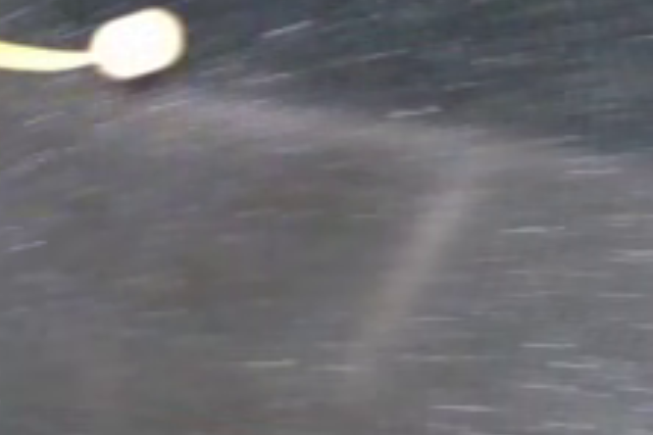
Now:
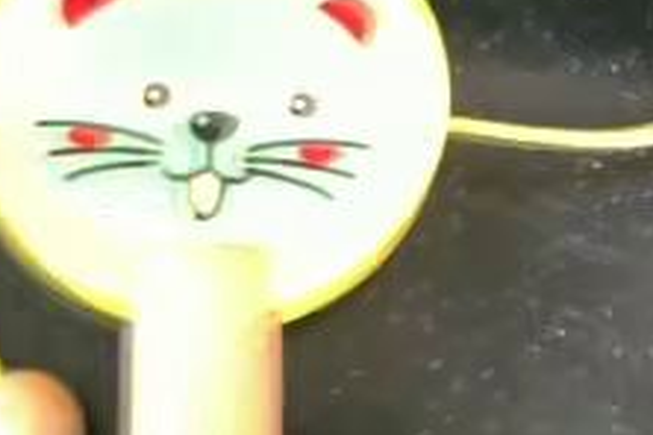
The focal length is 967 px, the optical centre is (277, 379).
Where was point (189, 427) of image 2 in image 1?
out of view
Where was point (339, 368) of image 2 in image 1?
out of view
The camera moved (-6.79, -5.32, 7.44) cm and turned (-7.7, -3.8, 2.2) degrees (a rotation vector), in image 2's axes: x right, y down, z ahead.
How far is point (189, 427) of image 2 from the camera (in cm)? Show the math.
Same point in image 1: out of view, so can't triangulate
Depth ≈ 8.6 cm
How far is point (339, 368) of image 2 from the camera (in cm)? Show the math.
Same point in image 1: out of view, so can't triangulate
Depth ≈ 10.5 cm
